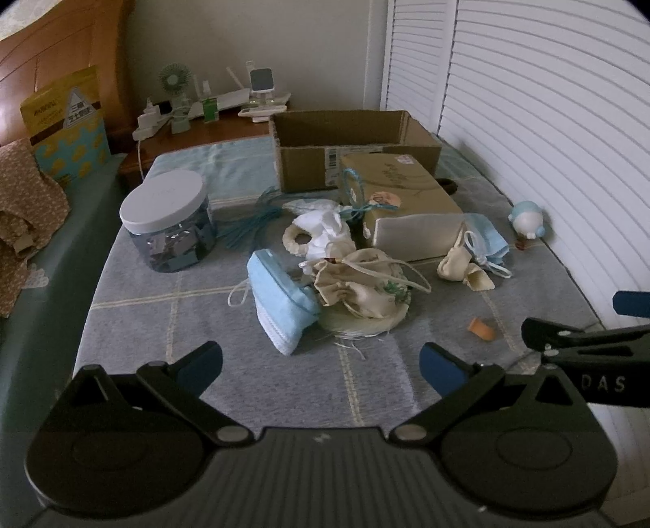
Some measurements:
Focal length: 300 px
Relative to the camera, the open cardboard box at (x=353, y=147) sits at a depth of 348 millimeters.
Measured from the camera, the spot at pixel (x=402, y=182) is 295 millimeters away.
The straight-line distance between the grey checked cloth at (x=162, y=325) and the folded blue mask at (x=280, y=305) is 121 millimeters.
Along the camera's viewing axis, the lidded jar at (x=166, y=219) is 252 millimeters out.
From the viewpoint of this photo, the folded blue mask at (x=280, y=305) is 226 millimeters away.
